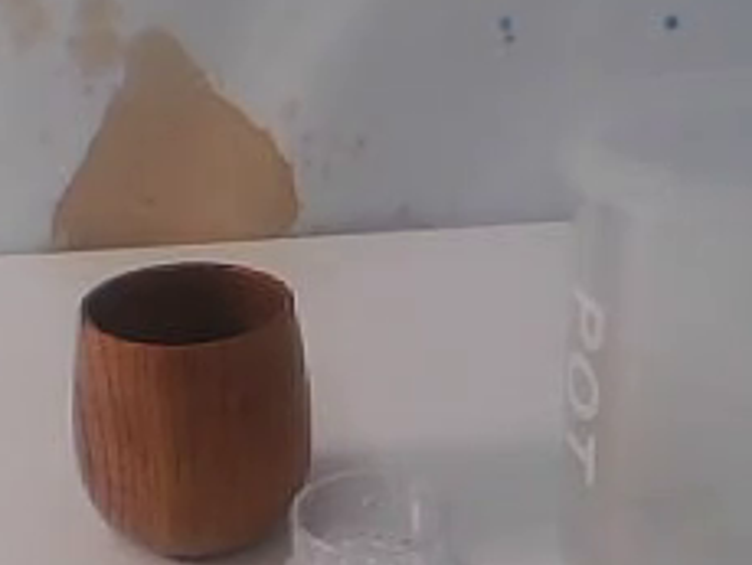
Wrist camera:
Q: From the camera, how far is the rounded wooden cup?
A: Depth: 18.6 inches.
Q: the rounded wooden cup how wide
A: Around 2.9 inches across.
